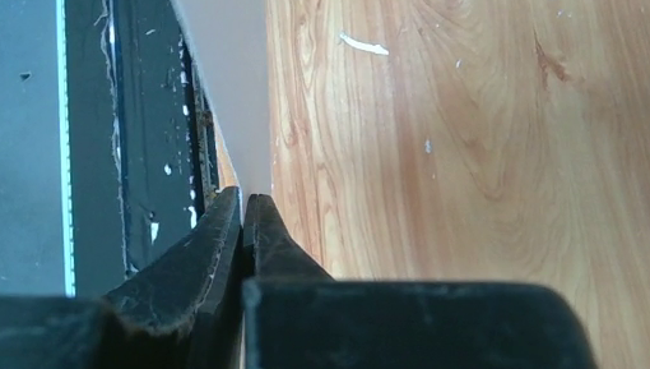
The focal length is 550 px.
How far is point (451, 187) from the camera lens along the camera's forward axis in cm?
29.4

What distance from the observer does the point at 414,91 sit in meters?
0.304

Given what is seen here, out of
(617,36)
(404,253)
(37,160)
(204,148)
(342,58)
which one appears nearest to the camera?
(617,36)

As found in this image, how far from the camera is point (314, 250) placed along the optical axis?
32.5cm

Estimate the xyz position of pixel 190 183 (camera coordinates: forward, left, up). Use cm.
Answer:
(36.5, 9.1, 0.1)

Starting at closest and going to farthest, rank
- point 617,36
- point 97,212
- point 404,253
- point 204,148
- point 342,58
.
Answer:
1. point 617,36
2. point 404,253
3. point 342,58
4. point 204,148
5. point 97,212

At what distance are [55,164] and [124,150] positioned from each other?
76 mm

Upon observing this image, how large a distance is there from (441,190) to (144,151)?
21.1 cm

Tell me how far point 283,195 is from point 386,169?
2.63 inches

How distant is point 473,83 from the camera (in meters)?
0.291

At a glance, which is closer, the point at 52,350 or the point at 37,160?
the point at 52,350

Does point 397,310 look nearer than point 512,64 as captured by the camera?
Yes

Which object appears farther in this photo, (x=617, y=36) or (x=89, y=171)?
(x=89, y=171)

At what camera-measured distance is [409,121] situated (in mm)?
305

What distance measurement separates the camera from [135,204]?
1.260 feet

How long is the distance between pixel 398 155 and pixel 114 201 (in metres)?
0.214

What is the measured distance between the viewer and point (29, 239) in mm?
429

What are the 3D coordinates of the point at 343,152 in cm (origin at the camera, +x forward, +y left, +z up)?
(32.0, -1.0, 1.9)

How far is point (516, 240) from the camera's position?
0.919 ft

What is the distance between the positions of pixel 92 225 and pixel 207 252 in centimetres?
33.8

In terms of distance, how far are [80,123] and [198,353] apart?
1.297 feet

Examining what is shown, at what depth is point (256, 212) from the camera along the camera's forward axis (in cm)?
12.2

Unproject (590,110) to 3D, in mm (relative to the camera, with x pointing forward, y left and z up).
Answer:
(268, -124, 35)
